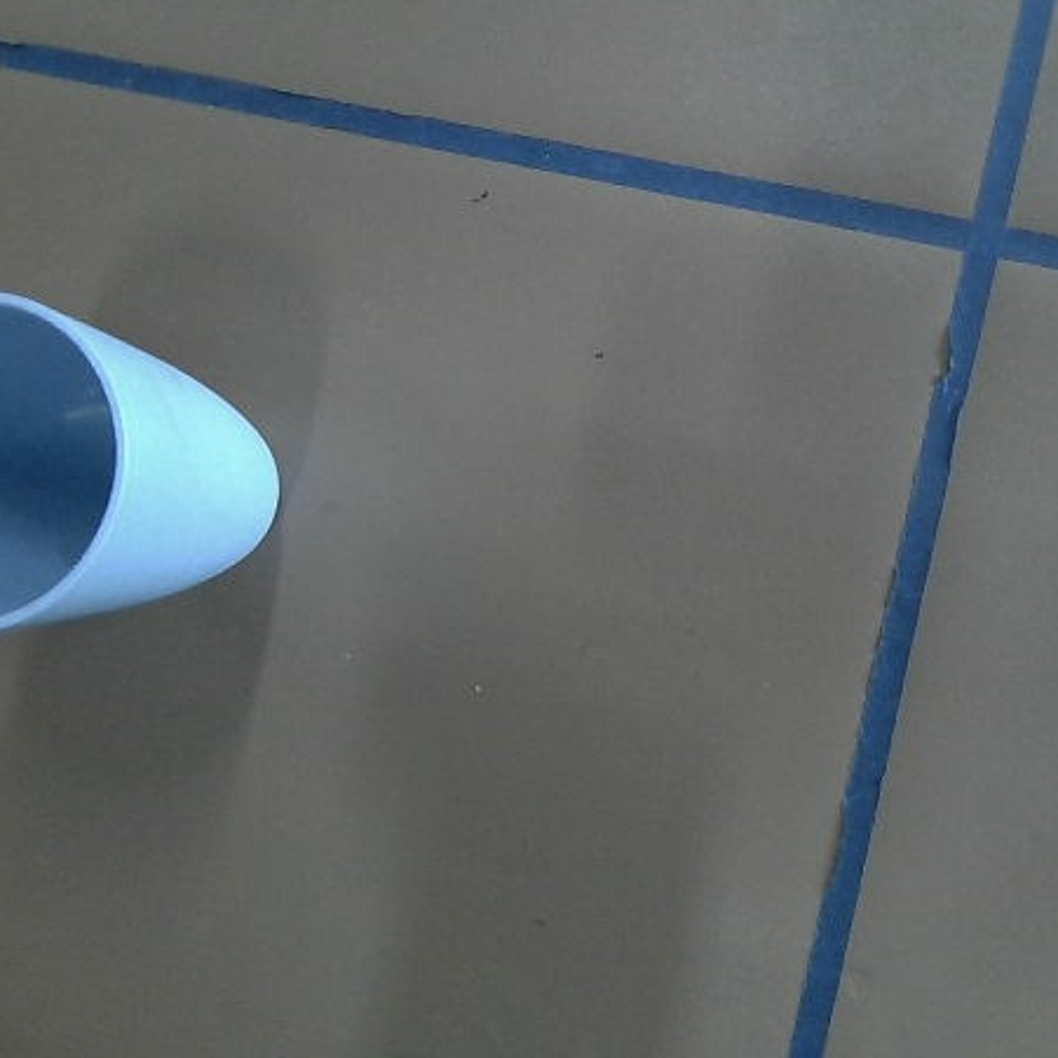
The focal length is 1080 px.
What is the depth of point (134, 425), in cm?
24.8
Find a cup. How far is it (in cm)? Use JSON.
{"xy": [90, 482], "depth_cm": 33.1}
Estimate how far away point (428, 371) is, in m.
0.346
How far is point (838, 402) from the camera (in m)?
0.334
